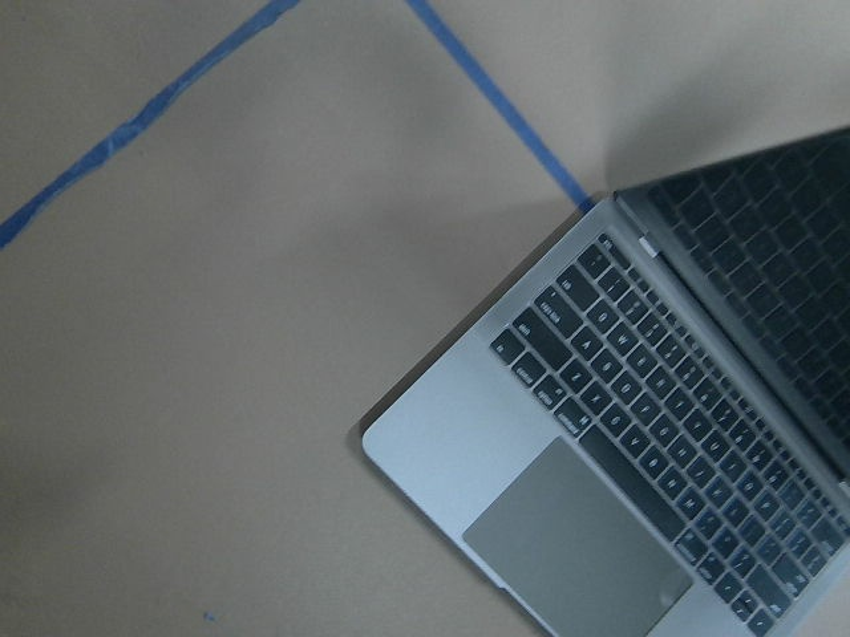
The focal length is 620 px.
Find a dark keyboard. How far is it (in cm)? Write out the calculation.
Location: (608, 361)
Endpoints: (621, 489), (735, 388)
Apparent size = √((735 - 621)² + (489 - 388)²) = 152 px
Actual size ≈ 10.1 cm
Depth = focal length · actual size / apparent size = 620 · 10.1 / 152 = 41.2 cm
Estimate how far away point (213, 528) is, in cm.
33.8
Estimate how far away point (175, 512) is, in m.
0.334
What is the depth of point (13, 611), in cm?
31.8
